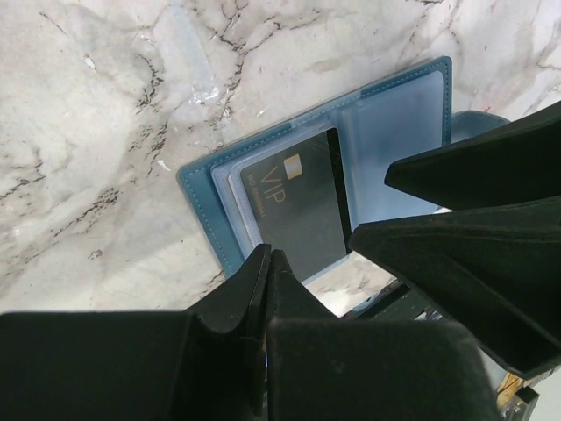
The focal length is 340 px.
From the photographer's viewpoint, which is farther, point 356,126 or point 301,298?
point 356,126

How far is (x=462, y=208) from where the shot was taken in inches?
6.84

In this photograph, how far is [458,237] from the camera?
0.118m

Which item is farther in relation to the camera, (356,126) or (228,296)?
(356,126)

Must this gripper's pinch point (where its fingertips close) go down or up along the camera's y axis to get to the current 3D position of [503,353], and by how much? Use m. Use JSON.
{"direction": "down", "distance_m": 0.032}

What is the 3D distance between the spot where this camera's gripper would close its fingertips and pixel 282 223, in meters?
0.037

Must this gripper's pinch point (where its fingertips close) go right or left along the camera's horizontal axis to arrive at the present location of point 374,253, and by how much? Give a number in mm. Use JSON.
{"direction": "right", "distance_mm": 45}

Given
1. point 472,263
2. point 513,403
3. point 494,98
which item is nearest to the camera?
point 472,263

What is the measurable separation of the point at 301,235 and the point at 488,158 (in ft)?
0.322

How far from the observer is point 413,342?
31 mm

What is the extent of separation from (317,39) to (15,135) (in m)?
0.127

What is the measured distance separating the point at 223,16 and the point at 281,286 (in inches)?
4.22

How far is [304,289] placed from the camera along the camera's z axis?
9.7 cm

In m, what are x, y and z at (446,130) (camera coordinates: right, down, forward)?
(0.100, -0.052, 0.209)

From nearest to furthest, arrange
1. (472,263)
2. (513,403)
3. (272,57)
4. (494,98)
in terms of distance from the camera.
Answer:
1. (472,263)
2. (272,57)
3. (494,98)
4. (513,403)

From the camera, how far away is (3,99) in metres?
0.114

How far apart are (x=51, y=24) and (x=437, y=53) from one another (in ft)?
0.608

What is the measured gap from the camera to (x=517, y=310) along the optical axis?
118 mm

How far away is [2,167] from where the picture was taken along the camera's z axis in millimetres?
122

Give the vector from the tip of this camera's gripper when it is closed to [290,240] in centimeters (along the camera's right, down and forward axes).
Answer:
(1.1, -0.4, 4.2)

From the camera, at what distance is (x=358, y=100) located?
0.572 feet

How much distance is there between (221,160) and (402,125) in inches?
4.06

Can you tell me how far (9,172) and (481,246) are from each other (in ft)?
0.555

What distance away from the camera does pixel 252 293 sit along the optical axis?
3.64 inches

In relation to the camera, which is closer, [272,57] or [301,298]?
[301,298]

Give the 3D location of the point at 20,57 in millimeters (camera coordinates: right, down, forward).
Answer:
(-86, -52, 111)

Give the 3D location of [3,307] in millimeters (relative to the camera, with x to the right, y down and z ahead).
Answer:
(-119, 39, 145)
